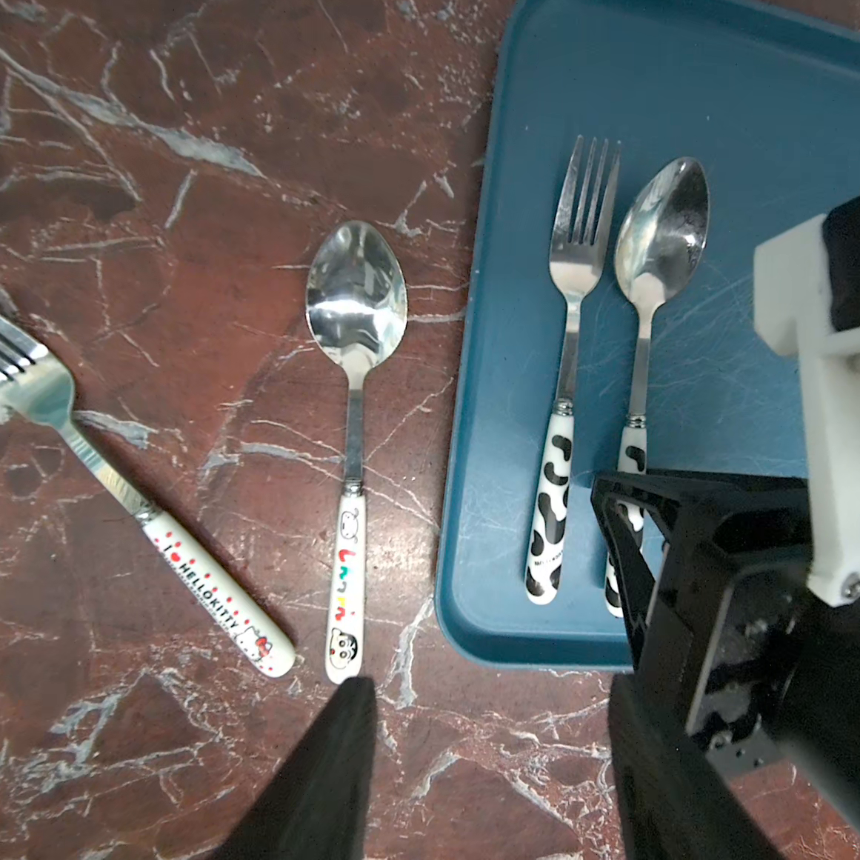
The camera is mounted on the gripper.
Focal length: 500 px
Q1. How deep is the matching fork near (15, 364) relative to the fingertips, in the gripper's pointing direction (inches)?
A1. 4 inches.

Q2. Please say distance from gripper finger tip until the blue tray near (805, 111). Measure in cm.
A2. 25 centimetres.

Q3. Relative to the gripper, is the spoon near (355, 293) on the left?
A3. Yes.

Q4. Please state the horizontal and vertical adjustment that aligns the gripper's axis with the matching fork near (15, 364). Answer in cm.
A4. Left by 17 centimetres; up by 2 centimetres.

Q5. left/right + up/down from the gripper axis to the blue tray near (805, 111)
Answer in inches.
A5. Right by 5 inches; up by 4 inches.

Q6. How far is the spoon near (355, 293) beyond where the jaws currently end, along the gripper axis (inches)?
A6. 4 inches.

